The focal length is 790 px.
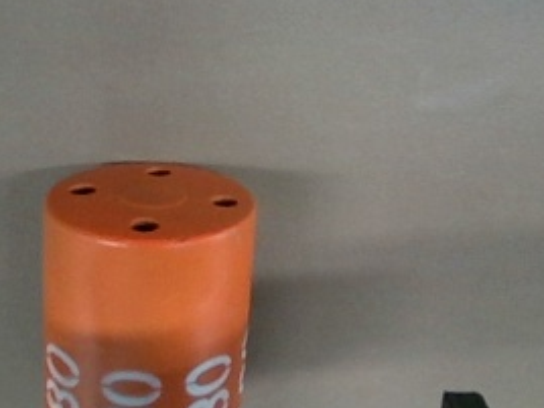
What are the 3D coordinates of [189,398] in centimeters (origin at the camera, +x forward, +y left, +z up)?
(16.8, 1.7, -4.0)

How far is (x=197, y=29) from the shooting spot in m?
0.178

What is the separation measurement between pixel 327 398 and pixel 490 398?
4.6 cm

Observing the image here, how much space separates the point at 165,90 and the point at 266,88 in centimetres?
2.4

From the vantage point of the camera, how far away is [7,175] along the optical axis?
0.188 metres

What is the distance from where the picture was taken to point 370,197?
0.199m

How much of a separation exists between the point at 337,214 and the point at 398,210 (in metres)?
0.016

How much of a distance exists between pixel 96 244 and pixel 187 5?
0.059m

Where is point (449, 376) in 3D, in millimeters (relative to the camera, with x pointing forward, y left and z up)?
(223, -49, -47)

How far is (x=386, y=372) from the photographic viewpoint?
0.722 feet

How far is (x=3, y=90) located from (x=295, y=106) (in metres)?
0.068

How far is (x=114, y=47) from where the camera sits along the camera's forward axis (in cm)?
17.8

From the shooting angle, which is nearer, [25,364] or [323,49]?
[323,49]

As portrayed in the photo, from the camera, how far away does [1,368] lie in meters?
0.208

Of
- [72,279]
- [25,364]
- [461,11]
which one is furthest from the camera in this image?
[25,364]

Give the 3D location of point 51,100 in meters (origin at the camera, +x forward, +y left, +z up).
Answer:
(0.182, 0.051, 0.024)

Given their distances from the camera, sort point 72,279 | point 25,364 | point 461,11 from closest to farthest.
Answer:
point 72,279, point 461,11, point 25,364

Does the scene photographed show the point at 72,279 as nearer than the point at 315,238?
Yes

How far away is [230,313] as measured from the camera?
168 millimetres

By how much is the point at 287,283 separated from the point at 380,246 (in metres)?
0.026

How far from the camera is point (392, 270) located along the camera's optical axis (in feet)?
0.682

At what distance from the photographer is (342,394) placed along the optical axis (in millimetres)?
222

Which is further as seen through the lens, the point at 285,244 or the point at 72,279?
the point at 285,244
